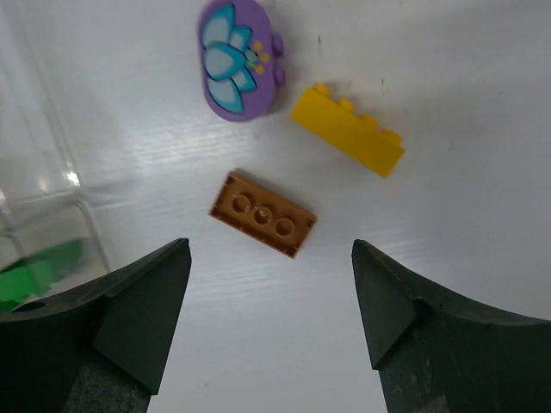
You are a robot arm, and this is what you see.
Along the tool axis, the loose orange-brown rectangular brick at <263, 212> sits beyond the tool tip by 6 cm.
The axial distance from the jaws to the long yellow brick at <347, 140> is 6 cm.
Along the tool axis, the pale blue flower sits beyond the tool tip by 9 cm.
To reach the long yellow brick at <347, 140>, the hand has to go right.
